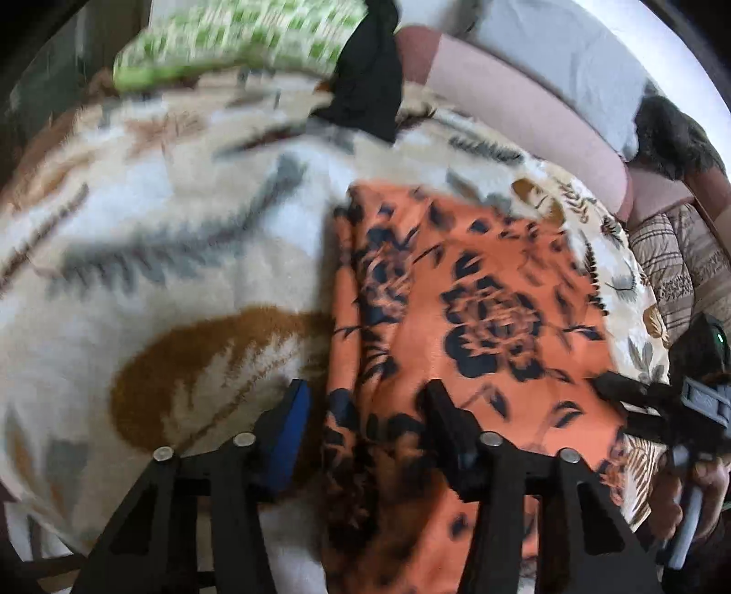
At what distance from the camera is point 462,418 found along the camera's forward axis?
85 millimetres

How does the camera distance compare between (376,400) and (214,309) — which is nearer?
(376,400)

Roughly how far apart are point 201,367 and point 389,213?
5.37 inches

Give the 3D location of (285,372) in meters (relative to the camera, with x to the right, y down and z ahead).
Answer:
(-0.041, 0.030, 0.141)

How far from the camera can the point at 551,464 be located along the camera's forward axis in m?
0.063

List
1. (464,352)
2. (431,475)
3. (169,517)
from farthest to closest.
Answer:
(464,352)
(431,475)
(169,517)

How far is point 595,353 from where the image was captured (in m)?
0.159

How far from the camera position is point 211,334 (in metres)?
0.139

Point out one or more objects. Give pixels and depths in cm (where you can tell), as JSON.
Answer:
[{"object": "leaf-patterned blanket", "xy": [160, 255], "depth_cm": 15.0}, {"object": "green patterned pillow", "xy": [238, 36]}, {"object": "black garment", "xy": [370, 77], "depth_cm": 30.5}]

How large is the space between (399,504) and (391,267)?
0.109 m

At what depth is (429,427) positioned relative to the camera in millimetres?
93

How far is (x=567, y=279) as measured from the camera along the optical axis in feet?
0.625

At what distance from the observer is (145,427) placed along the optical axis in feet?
0.334

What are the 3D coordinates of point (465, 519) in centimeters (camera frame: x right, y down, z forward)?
(3.8, 7.7, 8.0)

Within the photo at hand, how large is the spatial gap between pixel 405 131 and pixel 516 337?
0.351 meters

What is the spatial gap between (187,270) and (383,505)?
0.550 feet

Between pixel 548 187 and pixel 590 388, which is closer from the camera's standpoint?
pixel 590 388

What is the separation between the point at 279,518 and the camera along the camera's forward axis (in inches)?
4.09
